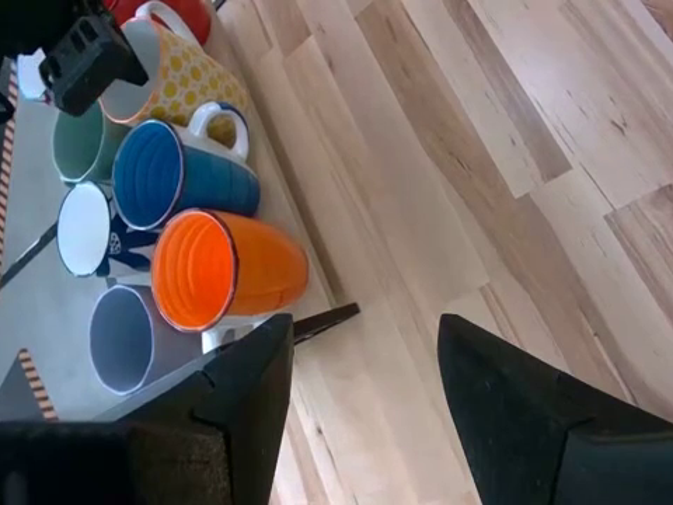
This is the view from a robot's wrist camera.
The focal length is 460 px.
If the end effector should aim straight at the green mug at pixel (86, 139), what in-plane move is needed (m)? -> left: 0.244, then up: 0.014
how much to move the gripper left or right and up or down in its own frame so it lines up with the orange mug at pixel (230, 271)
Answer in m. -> left: 0.077, then down: 0.055
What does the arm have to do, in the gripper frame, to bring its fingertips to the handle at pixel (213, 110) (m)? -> left: 0.102, then up: 0.042, then forward: 0.271
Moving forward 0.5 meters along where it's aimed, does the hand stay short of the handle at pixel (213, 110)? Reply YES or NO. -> NO
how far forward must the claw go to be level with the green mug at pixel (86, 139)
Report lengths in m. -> 0.344
